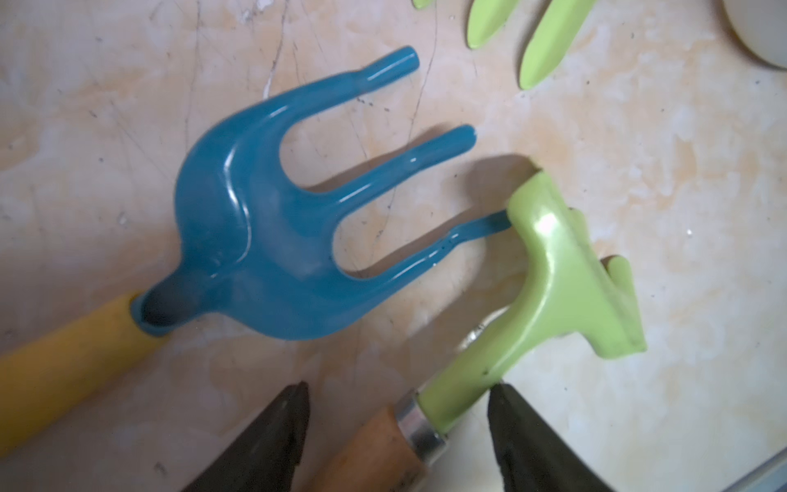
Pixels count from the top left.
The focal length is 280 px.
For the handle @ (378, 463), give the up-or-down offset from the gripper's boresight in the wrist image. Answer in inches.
0.2 inches down
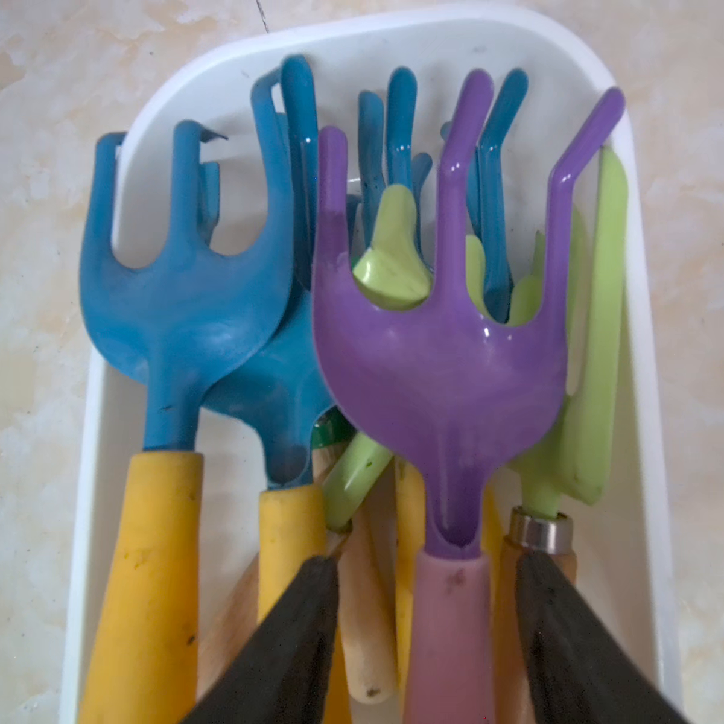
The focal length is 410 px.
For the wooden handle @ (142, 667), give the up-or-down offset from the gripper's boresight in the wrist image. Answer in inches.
0.5 inches down
